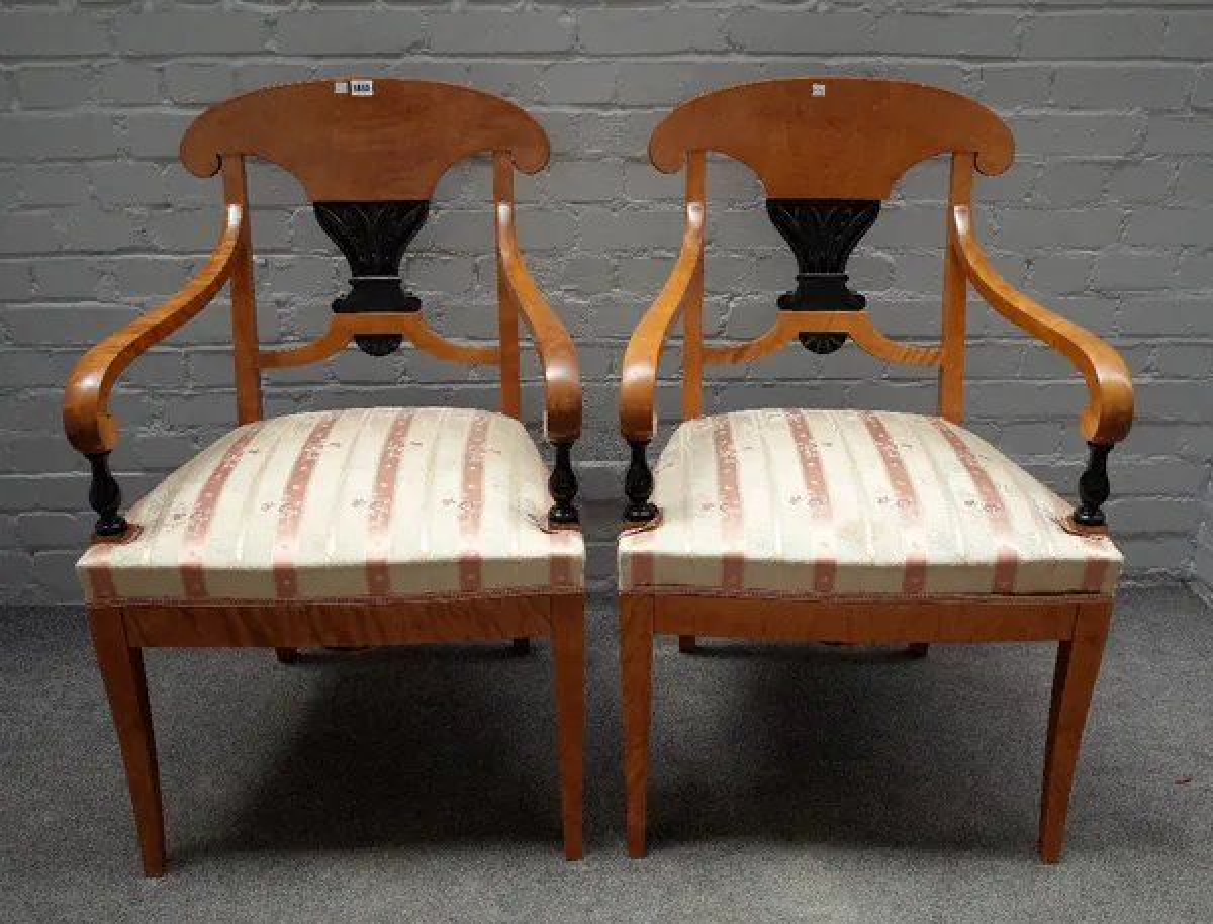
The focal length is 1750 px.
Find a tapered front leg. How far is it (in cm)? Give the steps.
Location: (132, 728)
Edge pixels: (108, 607), (160, 874)
Size in pixels = sqrt((160 - 108)^2 + (874 - 607)^2) = 272 px
True size ≈ 31.1 cm
Distance from the camera = focal length * true size / size in pixels = 1750 * 31.1 / 272 = 200.1 cm
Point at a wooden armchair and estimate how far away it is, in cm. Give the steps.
Location: (344, 474)
Edge pixels: (156, 874), (405, 85)
Size in pixels = sqrt((405 - 156)^2 + (874 - 85)^2) = 827 px
True size ≈ 93.6 cm
Distance from the camera = focal length * true size / size in pixels = 1750 * 93.6 / 827 = 198.1 cm
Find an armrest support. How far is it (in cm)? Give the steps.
Location: (116, 358)
Edge pixels: (96, 532), (229, 205)
Size in pixels = sqrt((229 - 96)^2 + (532 - 205)^2) = 353 px
True size ≈ 39.0 cm
Distance from the camera = focal length * true size / size in pixels = 1750 * 39.0 / 353 = 193.3 cm
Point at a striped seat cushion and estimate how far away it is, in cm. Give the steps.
Location: (344, 514)
Edge pixels: (81, 559), (546, 498)
Size in pixels = sqrt((546 - 81)^2 + (559 - 498)^2) = 469 px
True size ≈ 52.2 cm
Distance from the camera = focal length * true size / size in pixels = 1750 * 52.2 / 469 = 194.8 cm
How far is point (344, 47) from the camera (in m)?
2.429
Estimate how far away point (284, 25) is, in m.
2.416
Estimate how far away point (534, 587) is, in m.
1.947
